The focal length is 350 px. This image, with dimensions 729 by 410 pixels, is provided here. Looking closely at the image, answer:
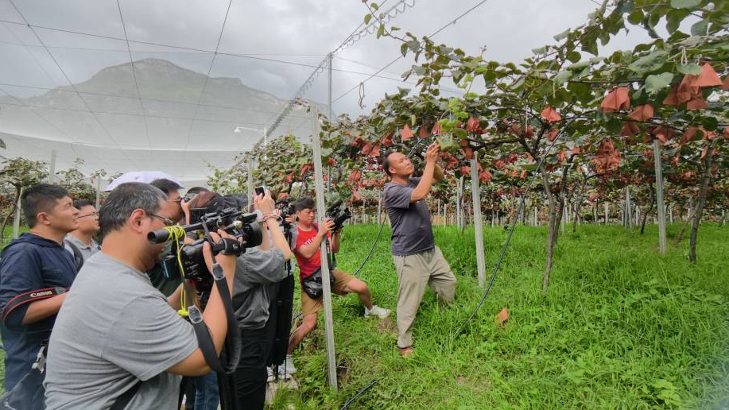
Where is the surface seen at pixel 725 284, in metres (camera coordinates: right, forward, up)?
(2.68, 2.67, -0.59)

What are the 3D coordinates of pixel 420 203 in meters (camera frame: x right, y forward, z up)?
(0.46, 2.91, 0.01)

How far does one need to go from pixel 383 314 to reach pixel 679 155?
3.85 meters

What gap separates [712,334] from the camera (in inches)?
83.4

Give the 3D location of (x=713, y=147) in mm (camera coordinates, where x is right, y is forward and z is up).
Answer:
(3531, 3638, 584)

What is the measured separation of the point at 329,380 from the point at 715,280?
308 cm

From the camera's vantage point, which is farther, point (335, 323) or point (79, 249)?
point (335, 323)

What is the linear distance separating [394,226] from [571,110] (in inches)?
66.0

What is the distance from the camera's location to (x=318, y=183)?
8.61 ft

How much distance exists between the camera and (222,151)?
42.5ft

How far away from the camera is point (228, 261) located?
1336mm

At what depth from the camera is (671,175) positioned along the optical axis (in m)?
5.95

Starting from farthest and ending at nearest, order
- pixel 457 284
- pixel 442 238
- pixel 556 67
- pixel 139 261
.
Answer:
pixel 442 238, pixel 457 284, pixel 556 67, pixel 139 261

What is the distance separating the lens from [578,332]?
243cm

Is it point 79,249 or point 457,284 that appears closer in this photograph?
point 79,249

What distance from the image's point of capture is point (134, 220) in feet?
3.70

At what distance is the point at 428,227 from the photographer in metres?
2.86

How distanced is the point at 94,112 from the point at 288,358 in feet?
31.7

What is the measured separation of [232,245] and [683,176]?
23.1 ft

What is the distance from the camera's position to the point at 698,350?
2065 mm

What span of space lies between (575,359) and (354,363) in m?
1.58

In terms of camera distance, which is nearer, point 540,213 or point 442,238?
point 442,238

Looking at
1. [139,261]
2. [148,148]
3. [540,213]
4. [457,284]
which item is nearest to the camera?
[139,261]
